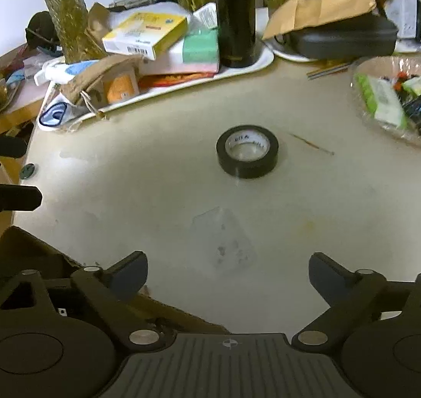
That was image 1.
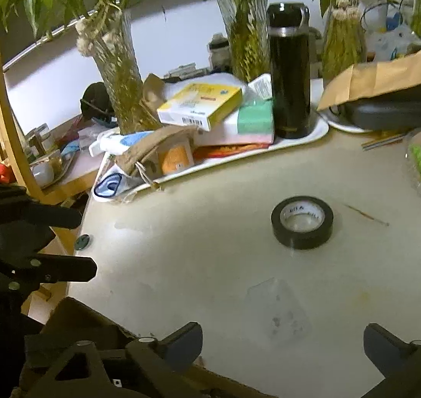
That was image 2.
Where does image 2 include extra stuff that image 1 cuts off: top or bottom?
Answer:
top
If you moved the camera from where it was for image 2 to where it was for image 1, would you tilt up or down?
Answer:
down
